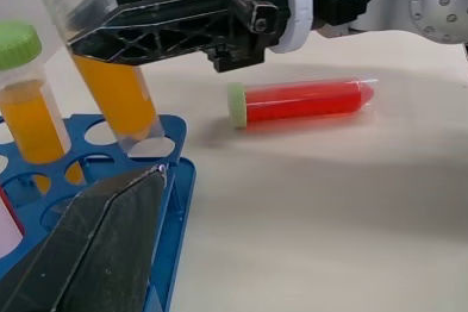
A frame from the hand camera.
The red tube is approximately 26 mm in width.
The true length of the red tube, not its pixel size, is 96 mm.
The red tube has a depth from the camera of 346 mm.
